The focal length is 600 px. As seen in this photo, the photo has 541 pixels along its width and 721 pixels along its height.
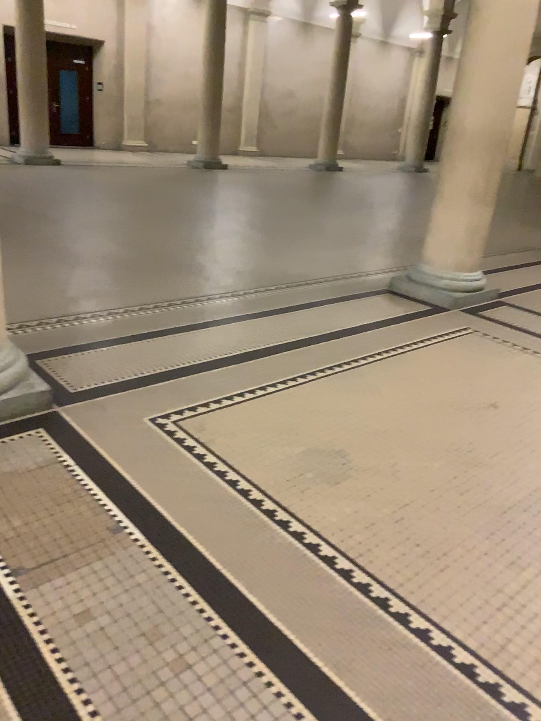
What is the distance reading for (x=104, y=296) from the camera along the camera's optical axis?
4625 millimetres

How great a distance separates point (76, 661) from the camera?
1641mm

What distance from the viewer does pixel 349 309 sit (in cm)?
487

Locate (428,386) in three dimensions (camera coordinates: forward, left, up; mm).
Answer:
(3590, -951, -199)

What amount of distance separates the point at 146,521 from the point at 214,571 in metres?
0.36

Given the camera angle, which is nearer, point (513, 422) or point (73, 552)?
point (73, 552)

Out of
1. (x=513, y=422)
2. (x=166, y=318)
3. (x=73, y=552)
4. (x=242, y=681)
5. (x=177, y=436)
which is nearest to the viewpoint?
(x=242, y=681)

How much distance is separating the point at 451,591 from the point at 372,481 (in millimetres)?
656

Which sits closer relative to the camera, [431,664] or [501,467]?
[431,664]

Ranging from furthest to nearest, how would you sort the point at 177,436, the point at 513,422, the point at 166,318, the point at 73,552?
the point at 166,318 → the point at 513,422 → the point at 177,436 → the point at 73,552

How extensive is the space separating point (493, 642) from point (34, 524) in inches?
62.3

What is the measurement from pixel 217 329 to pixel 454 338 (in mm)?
1747

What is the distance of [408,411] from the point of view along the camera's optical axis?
3.26 metres

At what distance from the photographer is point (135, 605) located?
184 centimetres

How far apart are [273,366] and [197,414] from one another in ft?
2.60

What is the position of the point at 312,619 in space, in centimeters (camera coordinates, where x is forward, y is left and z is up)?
(185, -13, -83)

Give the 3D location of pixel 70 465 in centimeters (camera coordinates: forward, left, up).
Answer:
(249, 83, -47)

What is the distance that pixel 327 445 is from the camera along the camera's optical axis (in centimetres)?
286

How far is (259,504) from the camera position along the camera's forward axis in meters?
2.38

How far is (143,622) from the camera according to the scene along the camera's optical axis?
178cm

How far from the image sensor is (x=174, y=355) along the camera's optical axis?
3.70 m

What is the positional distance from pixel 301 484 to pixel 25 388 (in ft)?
4.58

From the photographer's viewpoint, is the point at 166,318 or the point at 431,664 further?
the point at 166,318
